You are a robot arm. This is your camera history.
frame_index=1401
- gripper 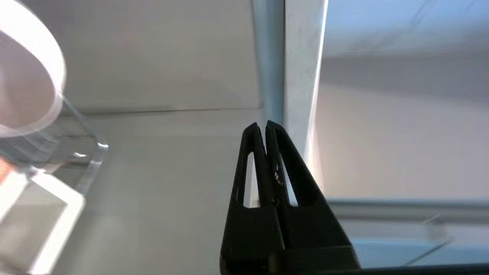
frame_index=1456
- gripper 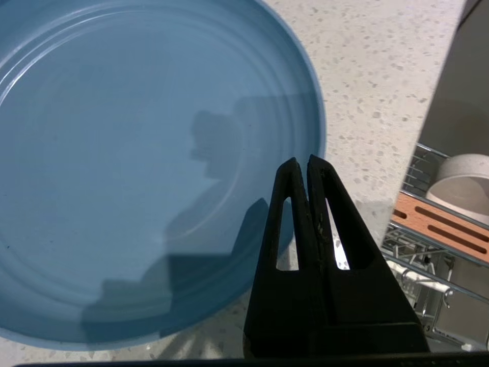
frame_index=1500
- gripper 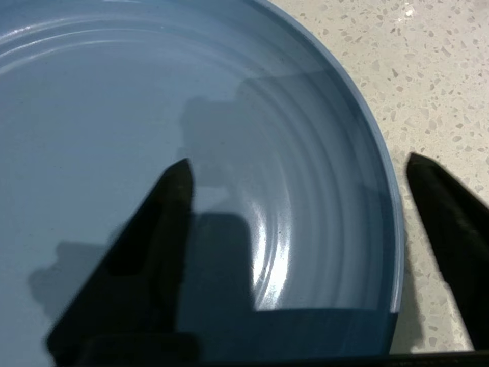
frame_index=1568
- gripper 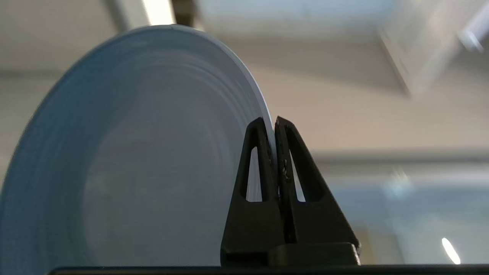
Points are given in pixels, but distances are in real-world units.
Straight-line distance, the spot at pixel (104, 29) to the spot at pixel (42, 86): 18.8 cm.
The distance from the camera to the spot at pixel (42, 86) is 46.8 cm.
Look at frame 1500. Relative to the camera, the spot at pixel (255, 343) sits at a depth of 11.8 cm.
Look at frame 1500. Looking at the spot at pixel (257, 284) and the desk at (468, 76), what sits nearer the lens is the spot at pixel (257, 284).
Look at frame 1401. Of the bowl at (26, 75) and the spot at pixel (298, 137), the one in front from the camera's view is the bowl at (26, 75).
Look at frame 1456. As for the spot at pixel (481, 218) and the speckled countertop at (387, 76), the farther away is the spot at pixel (481, 218).
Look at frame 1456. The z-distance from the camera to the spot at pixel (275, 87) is 18.2 cm.
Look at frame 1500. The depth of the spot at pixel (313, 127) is 13.4 cm.
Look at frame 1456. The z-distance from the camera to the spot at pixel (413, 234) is 41.1 cm.
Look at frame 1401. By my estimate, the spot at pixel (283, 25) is 27.0 cm from the camera.
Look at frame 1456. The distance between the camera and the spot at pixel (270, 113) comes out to 18.0 cm.
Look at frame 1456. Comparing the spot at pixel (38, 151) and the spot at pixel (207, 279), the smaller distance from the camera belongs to the spot at pixel (207, 279).
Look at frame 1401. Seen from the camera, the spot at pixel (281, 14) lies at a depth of 27.2 cm.
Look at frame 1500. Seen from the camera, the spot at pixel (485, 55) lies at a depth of 15.2 cm.
